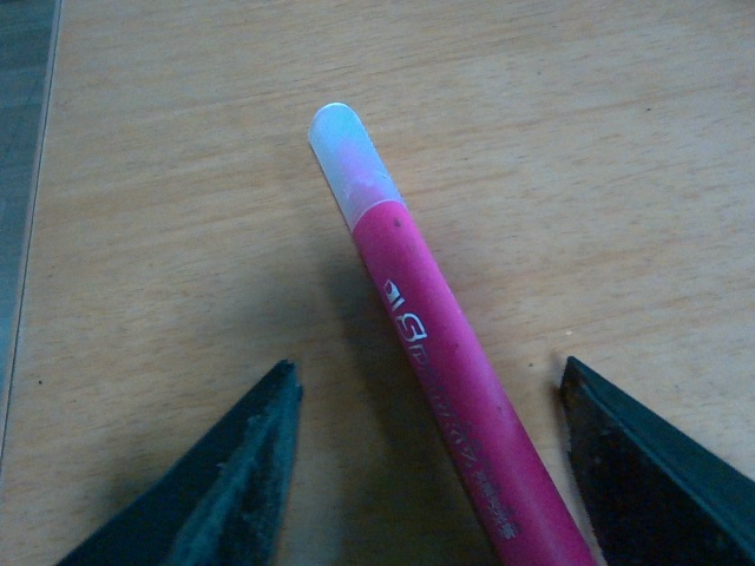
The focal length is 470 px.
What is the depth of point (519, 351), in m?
0.107
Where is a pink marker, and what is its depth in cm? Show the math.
Location: (466, 401)
Edge pixels: (410, 361), (471, 329)
Span in the image = √((471 − 410)² + (361 − 329)²) = 69 px
Actual span ≈ 1.4 cm
Distance from the camera = focal length × actual span ÷ span in the image = 470 × 1.4 ÷ 69 = 9.5 cm
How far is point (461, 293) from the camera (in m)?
0.114
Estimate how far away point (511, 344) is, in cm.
10.8
